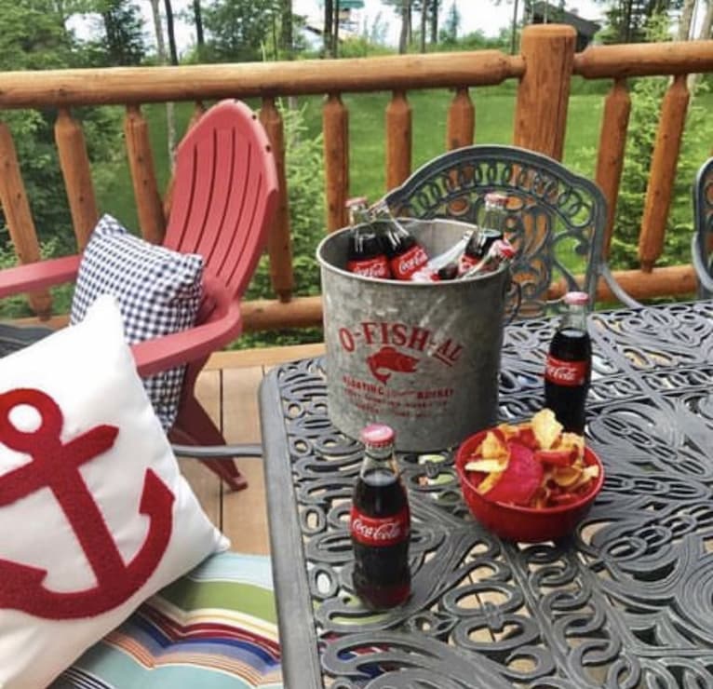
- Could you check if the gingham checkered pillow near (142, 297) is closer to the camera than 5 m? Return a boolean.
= true
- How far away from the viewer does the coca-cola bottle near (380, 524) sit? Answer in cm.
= 122.8
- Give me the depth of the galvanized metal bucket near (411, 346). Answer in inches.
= 54.9
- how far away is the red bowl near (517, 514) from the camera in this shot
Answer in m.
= 1.291
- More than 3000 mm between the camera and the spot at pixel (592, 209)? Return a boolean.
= false
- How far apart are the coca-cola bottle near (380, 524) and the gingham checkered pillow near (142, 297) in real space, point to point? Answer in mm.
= 1015
